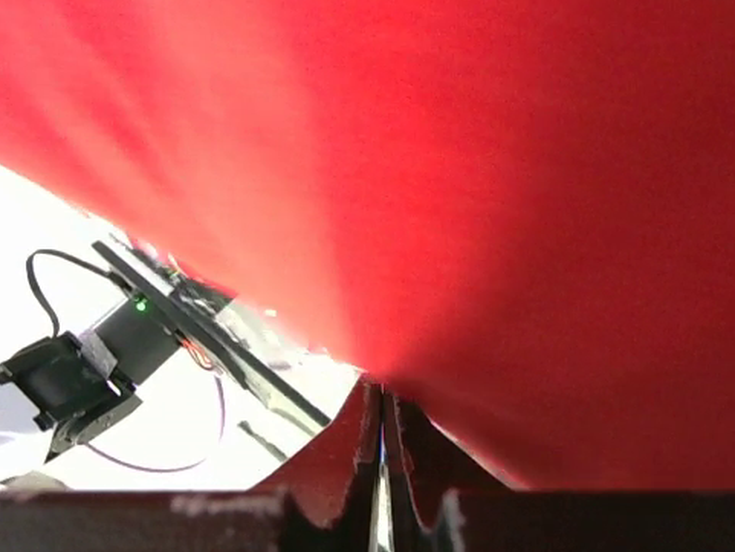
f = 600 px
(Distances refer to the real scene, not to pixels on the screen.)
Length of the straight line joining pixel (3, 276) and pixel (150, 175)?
72.5 centimeters
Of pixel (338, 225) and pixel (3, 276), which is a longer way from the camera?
pixel (3, 276)
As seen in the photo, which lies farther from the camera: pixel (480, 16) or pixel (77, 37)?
pixel (77, 37)
